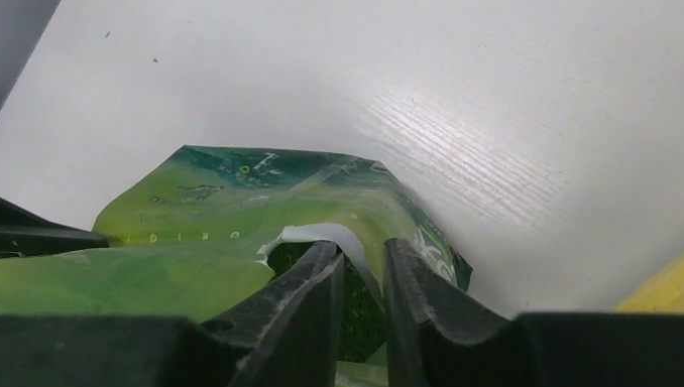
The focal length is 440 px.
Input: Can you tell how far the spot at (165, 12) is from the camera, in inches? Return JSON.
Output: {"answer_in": 18}
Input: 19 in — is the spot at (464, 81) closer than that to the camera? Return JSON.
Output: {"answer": true}
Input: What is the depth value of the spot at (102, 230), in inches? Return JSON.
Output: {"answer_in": 8}
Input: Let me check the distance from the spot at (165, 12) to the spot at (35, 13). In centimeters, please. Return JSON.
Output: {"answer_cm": 21}
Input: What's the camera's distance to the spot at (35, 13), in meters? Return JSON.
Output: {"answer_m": 0.54}
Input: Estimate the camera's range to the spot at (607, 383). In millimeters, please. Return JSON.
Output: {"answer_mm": 30}
